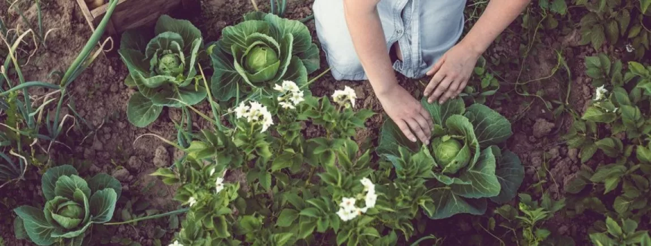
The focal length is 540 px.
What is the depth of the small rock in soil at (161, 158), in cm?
215.4
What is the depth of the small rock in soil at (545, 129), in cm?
222.3
